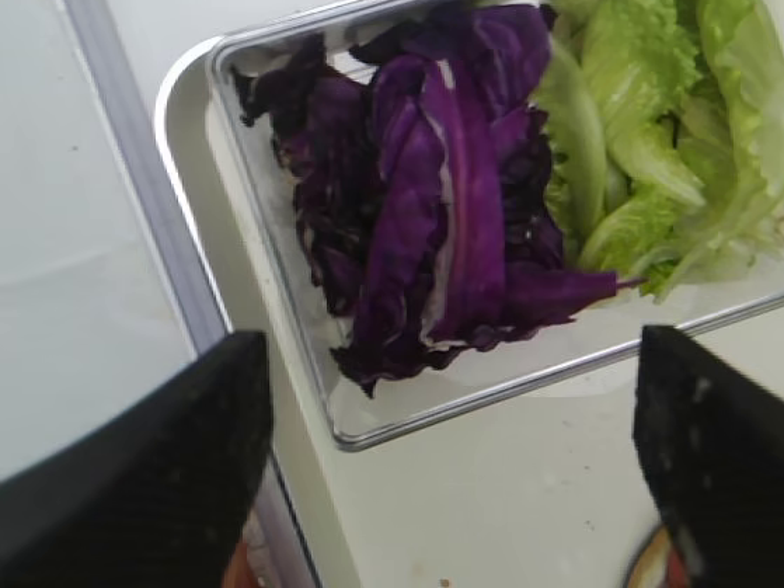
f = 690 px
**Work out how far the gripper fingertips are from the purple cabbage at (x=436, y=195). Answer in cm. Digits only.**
11.4

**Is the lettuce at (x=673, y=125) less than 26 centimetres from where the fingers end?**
Yes.

